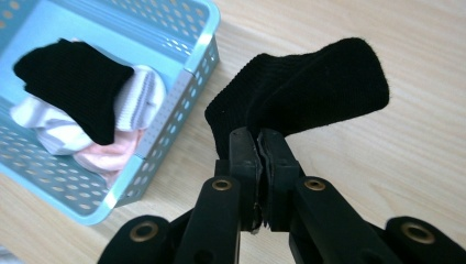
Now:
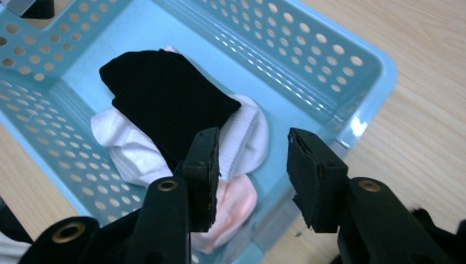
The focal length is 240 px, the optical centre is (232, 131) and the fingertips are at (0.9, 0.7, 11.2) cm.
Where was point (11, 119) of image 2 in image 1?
out of view
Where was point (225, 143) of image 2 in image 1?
[126, 102]
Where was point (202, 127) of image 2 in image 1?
[104, 92]
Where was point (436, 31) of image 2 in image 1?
out of view
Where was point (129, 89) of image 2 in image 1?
[38, 75]
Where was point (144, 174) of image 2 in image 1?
[66, 143]
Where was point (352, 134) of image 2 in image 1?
[193, 60]
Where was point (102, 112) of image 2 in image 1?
[20, 102]
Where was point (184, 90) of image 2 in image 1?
[85, 67]
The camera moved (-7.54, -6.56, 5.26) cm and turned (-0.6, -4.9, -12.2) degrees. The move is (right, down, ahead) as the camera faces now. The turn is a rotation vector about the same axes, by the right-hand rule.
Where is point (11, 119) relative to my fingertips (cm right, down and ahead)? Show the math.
Match in image 1: out of view, so can't triangulate
Estimated depth ~ 18.5 cm
Right of the camera ~ -17.2 cm
Down from the camera ~ -1.0 cm
From the fingertips = (right, down, depth) - fingertips = (-17.2, -1.0, 18.5) - (0.9, 0.7, 11.2) = (-18.1, -1.7, 7.3) cm
If I closed now, would that point be between the fingertips? no
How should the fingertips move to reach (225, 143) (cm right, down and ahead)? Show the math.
Match in image 1: (126, 102)
Lens distortion: small
Corrected for the turn = (126, 102) rotated by (0.6, 4.9, 12.2) degrees = (158, 81)
Shift in x = 158 - 225 = -67 px
Pixels from centre = 158 - 232 = -74 px
Depth = (focal length * move right - pixels from centre * move ahead) / shift = (240 * (-7.54) - (-74) * 5.26) / (-67) = (-1809.6 - (-389.24)) / (-67) = -1420.36 / (-67) = 21.2 cm
Right of the camera = (x - centre x) * depth / focal length = (225 - 232) * 21.2 / 240 = -0.6 cm
Down from the camera = (y - centre y) * depth / focal length = (143 - 131) * 21.2 / 240 = 1.1 cm
From the fingertips = (right, down, depth) - fingertips = (-0.6, 1.1, 21.2) - (0.9, 0.7, 11.2) = (-1.5, 0.4, 10.0) cm
If I closed now, would that point be between the fingertips? no
